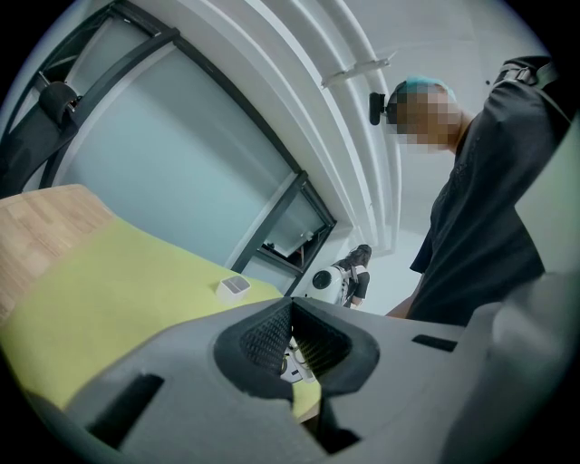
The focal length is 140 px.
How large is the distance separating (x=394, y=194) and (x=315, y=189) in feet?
2.621

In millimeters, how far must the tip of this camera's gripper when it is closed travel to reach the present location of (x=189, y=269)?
604

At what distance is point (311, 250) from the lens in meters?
1.887

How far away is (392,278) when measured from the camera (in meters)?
1.839

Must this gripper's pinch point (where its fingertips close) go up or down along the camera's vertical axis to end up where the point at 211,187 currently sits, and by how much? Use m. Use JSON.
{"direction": "up", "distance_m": 0.378}

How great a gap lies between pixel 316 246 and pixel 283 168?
3.680 feet

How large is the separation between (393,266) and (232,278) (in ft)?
7.928

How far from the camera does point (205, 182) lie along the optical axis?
0.866m

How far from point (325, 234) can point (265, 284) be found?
1.162 metres

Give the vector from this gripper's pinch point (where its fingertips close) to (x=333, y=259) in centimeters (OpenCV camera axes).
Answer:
(52.8, 31.1, 156.0)

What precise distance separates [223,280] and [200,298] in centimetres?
12.5

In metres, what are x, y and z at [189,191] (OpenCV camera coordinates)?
(-0.710, -0.278, 0.820)

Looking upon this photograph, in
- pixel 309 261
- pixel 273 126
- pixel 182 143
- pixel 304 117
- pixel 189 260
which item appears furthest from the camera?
pixel 309 261

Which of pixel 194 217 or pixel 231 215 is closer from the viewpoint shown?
pixel 194 217

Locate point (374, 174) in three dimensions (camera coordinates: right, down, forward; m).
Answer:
(0.723, -0.487, 1.022)

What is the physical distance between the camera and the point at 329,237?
6.101ft

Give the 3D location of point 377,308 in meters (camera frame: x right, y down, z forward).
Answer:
(1.343, 1.205, 1.746)

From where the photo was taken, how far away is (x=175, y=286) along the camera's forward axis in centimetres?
35.3

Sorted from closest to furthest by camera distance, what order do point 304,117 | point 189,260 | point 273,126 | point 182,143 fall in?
point 189,260
point 182,143
point 304,117
point 273,126

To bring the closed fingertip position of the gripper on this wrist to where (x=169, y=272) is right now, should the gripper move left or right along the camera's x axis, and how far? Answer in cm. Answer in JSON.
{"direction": "left", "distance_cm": 44.5}

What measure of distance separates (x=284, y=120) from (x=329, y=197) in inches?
34.98

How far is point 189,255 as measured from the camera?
0.603 meters

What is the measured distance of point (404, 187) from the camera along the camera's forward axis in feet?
7.338

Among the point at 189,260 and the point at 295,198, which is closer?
the point at 189,260

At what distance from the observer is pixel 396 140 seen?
2.198ft

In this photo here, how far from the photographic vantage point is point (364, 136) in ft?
2.561
